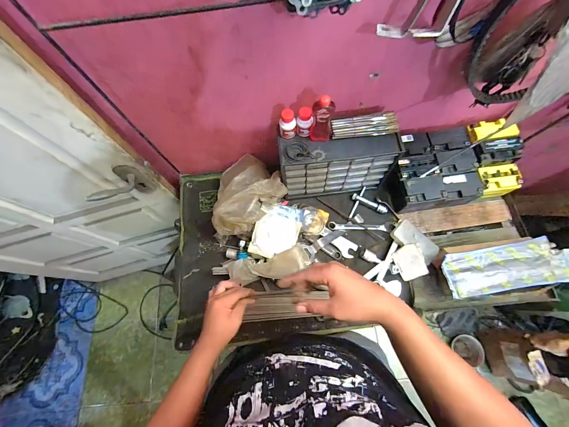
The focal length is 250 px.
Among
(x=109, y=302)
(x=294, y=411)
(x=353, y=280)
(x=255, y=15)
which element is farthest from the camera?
(x=109, y=302)

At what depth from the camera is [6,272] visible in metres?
1.126

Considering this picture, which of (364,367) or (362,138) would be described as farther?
(362,138)

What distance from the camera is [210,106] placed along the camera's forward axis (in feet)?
2.000

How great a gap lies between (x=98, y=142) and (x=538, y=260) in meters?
1.065

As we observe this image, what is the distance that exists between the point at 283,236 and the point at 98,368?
1.343 m

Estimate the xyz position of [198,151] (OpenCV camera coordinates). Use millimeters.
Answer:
(-265, -190, 772)

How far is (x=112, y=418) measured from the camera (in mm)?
1224

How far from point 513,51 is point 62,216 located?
3.910ft

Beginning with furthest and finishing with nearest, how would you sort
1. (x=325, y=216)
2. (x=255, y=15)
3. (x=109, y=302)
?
(x=109, y=302) > (x=325, y=216) > (x=255, y=15)

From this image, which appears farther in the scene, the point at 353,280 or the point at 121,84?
the point at 121,84

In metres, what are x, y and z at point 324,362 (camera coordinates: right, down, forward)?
(0.055, 0.208, 0.349)

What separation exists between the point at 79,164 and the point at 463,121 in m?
1.063

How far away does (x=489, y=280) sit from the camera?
61.3 centimetres

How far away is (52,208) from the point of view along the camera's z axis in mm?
741

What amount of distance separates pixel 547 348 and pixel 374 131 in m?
1.046

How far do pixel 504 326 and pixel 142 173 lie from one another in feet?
5.617

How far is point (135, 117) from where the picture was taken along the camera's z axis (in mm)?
596

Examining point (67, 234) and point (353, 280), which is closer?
point (353, 280)

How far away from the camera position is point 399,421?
10.23 inches

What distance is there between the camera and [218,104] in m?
0.606

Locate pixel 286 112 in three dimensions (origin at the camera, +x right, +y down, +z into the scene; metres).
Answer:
(0.005, -0.228, 0.564)

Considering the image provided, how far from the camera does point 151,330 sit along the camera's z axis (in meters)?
1.374
